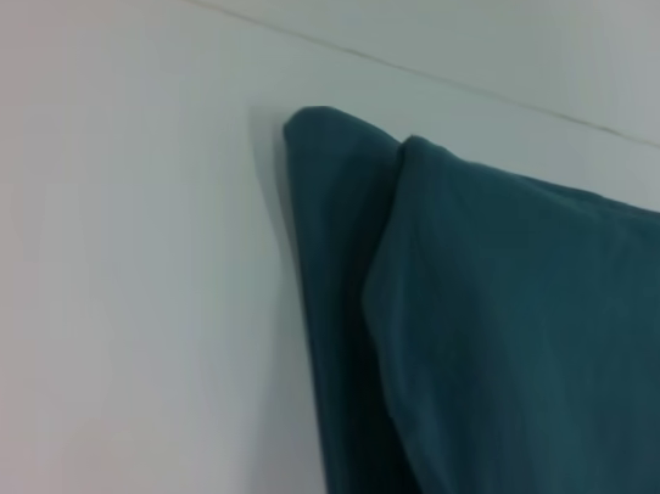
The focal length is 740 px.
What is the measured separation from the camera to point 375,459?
230 millimetres

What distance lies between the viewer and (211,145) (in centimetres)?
27.7

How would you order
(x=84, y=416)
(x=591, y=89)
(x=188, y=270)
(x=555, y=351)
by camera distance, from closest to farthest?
(x=84, y=416) → (x=188, y=270) → (x=555, y=351) → (x=591, y=89)

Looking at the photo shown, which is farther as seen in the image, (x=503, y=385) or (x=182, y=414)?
(x=503, y=385)

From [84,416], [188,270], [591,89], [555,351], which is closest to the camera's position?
[84,416]

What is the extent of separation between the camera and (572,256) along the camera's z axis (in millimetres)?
328

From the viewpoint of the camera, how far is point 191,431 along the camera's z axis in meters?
0.215

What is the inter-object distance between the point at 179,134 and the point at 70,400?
11.0 cm

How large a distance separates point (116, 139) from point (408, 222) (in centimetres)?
11.1

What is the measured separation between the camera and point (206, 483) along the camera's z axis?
209mm

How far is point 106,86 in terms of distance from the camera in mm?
268

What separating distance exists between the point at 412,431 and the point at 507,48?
0.271 m

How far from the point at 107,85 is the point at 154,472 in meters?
0.141

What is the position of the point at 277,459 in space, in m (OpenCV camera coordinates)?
(-0.016, 0.064, 0.223)

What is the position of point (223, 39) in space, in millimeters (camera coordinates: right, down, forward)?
(-45, -87, 313)

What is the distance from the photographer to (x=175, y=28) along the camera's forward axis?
30.3cm

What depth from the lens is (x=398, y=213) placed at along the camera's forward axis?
286 millimetres

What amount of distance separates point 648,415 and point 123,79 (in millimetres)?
243

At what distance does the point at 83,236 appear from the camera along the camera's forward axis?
23.1 centimetres

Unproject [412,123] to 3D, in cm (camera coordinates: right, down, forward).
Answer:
(3.8, -5.7, 34.2)

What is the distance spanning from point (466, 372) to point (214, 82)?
0.489 feet

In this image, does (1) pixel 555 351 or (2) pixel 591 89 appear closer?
(1) pixel 555 351
